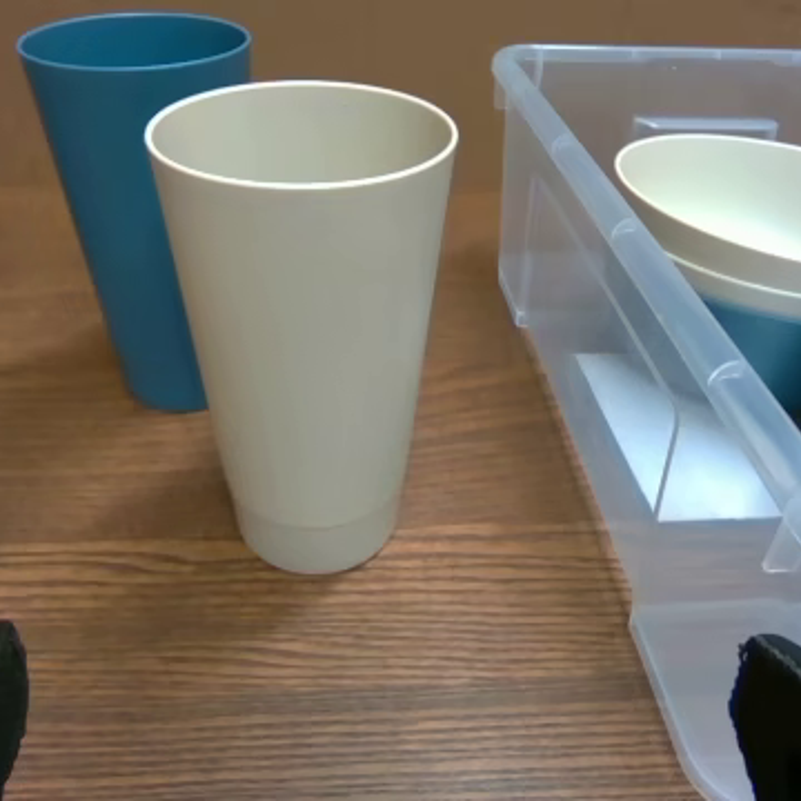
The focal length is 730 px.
Q: How far to the side of the end effector does the blue bowl at x=790, y=348 lie?
[A] right by 18 centimeters
[B] left by 18 centimeters
A: [A]
Q: What move in the plane normal to the approach direction makes the tool tip face the dark blue cup at x=87, y=90 head-on?
[A] right by 11 centimeters, down by 6 centimeters
[B] left by 11 centimeters, down by 6 centimeters
[C] right by 11 centimeters, up by 6 centimeters
[D] left by 11 centimeters, up by 6 centimeters
A: [D]
Q: How much approach distance remains between the fingertips and the dark blue cup at x=87, y=90?
[A] 36 centimeters
[B] 21 centimeters
[C] 61 centimeters
A: [B]
Q: How far forward is the blue bowl at x=790, y=348, measured from the fingertips along where the gripper points?
[A] 34 centimeters
[B] 15 centimeters
[C] 53 centimeters
[D] 22 centimeters
A: [D]
